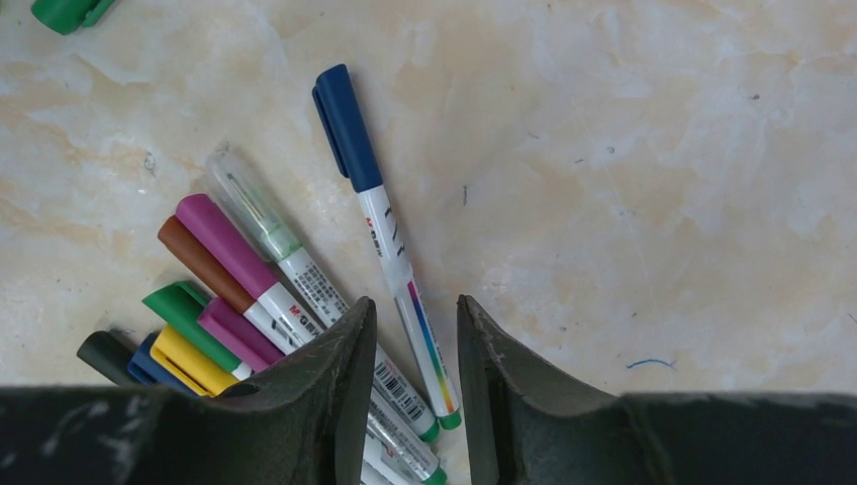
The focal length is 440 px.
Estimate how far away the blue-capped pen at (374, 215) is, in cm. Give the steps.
Real size ≈ 13.8 cm
Edge pixels: (326, 70), (444, 426)
Size in pixels = √((444 - 326)² + (426 - 70)²) = 375 px
Distance = focal length × real size / size in pixels = 440 × 13.8 / 375 = 16.2 cm
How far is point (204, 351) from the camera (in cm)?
16.3
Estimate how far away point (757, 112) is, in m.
0.158
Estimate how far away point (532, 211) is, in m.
0.164
